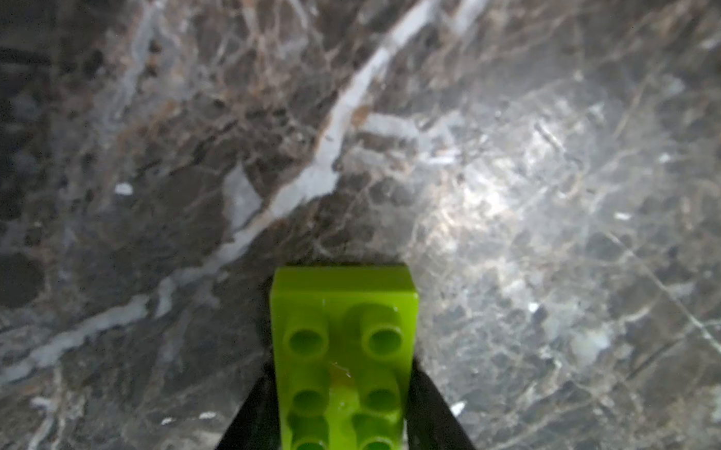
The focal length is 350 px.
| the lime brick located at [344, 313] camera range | 7.7 centimetres |
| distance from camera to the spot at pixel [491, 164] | 7.4 centimetres |
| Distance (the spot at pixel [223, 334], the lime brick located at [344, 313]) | 3.5 centimetres |
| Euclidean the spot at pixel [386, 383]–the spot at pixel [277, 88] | 6.5 centimetres |
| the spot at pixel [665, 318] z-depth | 9.7 centimetres |
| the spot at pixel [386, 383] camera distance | 8.3 centimetres |
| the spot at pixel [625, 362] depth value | 10.4 centimetres |
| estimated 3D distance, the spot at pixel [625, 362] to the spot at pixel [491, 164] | 7.1 centimetres |
